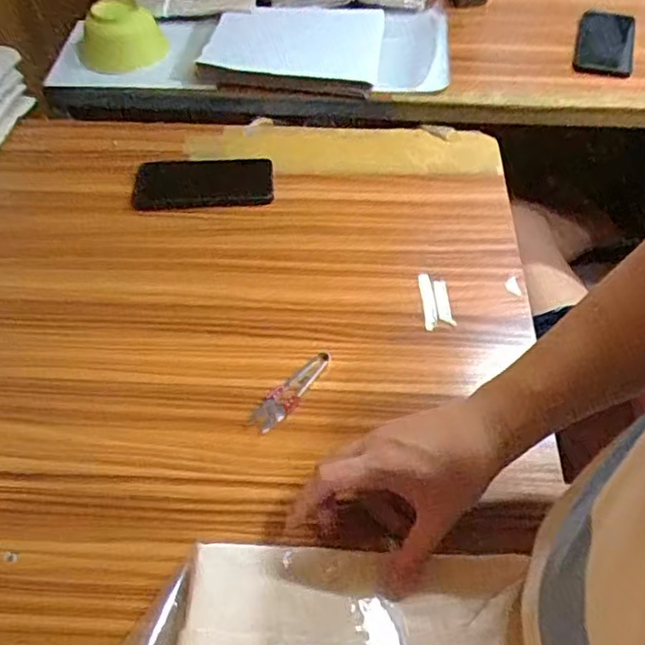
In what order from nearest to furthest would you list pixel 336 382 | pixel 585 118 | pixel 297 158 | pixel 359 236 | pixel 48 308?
pixel 336 382, pixel 48 308, pixel 359 236, pixel 297 158, pixel 585 118

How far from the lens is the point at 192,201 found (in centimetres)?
75.4

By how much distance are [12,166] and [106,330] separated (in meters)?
0.313

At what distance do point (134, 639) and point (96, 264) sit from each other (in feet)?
1.312

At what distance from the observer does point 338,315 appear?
657mm

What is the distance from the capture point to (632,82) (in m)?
0.943

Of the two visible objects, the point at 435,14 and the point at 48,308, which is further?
the point at 435,14

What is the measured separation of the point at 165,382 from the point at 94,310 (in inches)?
4.93

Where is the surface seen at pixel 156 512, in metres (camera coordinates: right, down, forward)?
(-0.138, 0.158, 0.516)

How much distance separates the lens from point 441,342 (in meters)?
0.634

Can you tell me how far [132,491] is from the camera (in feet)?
1.731

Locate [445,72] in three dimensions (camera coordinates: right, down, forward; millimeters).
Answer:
(195, -398, 1019)

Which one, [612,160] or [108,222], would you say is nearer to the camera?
[108,222]

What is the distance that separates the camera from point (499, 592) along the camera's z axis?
45.8cm

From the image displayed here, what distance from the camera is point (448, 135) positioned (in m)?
0.859

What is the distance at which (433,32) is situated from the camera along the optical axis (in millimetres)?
1052

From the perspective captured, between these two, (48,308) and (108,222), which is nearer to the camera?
(48,308)

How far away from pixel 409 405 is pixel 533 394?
15.6 cm

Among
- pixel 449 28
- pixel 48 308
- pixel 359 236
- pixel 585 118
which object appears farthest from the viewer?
pixel 449 28

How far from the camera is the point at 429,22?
1.057m

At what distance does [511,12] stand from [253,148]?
1.914 feet

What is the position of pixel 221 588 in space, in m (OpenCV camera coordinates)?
(-0.073, 0.193, 0.450)

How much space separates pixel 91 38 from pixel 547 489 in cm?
85.8
